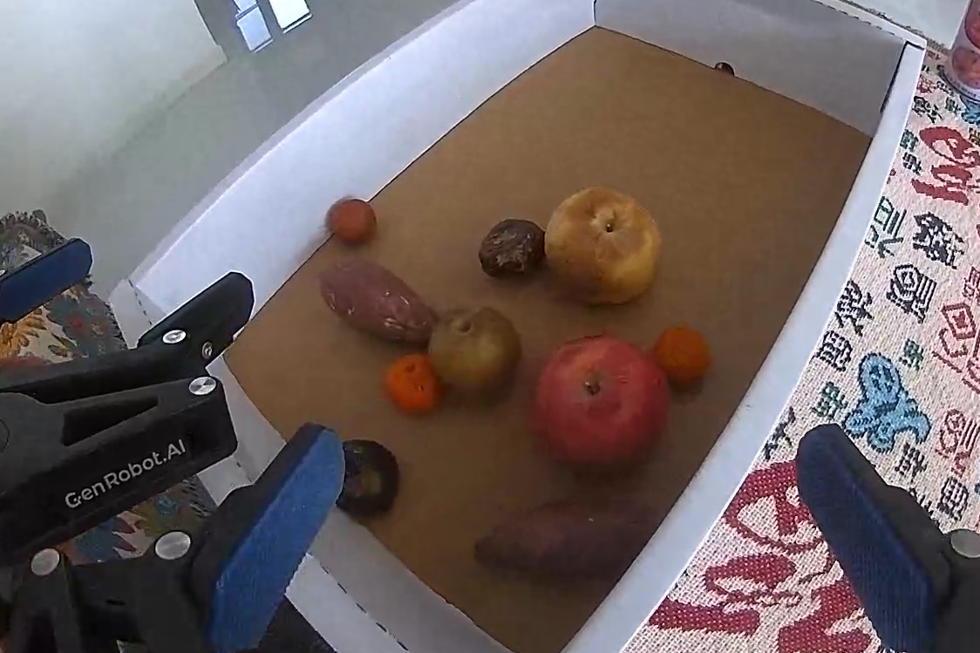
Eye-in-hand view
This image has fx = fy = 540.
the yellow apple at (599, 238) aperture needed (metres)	0.062
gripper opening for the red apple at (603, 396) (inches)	2.3
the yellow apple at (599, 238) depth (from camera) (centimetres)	28.0
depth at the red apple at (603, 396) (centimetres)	22.2
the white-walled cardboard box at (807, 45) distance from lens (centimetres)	36.3
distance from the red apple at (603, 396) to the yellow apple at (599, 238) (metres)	0.091
